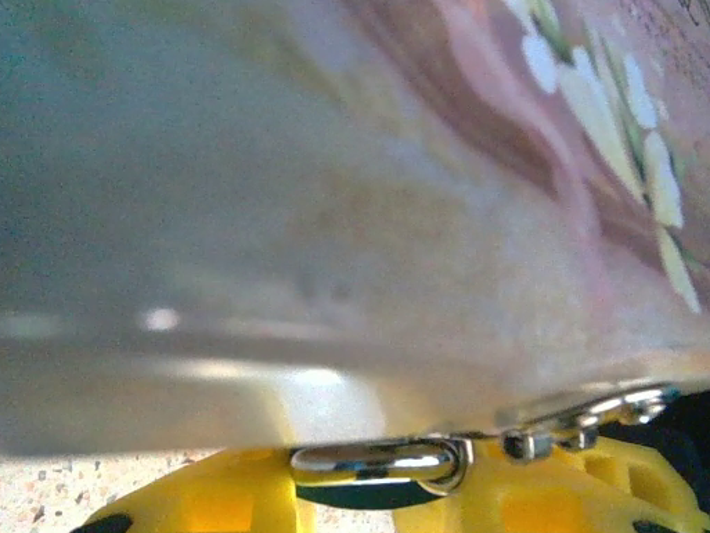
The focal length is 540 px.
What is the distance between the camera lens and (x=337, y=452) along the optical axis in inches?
2.94

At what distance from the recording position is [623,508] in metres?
0.064

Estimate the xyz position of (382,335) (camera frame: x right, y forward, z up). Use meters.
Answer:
(0.002, 0.045, -0.006)

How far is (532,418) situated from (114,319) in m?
0.047

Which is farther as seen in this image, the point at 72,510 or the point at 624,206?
the point at 72,510

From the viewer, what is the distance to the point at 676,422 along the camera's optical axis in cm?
14.4

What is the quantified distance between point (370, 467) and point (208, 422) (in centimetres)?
3.6

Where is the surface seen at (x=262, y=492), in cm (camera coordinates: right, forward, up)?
(-1.2, 7.1, -2.9)

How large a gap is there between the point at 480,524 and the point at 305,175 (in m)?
0.046

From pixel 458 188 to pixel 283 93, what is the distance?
0.74 inches

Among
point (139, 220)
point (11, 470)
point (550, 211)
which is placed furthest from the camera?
point (11, 470)

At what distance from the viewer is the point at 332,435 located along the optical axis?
1.98 inches

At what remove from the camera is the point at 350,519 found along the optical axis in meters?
0.211

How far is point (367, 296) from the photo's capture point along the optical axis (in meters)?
0.044

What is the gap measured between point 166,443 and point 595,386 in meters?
0.046

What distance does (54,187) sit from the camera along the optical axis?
0.110 feet

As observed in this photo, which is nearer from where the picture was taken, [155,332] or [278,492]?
[155,332]

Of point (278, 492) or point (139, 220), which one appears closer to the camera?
point (139, 220)

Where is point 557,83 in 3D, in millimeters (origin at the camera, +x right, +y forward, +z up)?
(24, 62, 22)

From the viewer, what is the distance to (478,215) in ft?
0.168

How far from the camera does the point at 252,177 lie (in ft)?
0.130

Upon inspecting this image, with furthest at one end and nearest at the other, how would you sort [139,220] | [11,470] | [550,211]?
[11,470], [550,211], [139,220]
